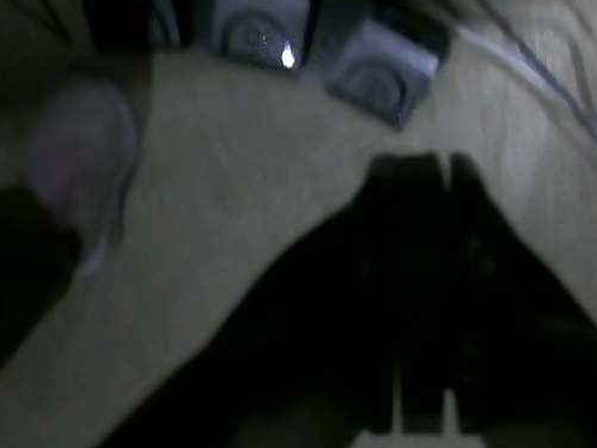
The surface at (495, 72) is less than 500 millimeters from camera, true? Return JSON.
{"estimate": false}

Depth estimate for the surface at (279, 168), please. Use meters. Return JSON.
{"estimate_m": 0.746}

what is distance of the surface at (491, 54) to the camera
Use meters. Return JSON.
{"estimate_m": 0.630}

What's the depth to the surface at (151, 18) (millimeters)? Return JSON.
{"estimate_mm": 666}

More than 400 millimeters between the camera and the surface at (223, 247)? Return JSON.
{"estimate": true}

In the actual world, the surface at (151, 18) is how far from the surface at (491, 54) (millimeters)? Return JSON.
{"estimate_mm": 338}

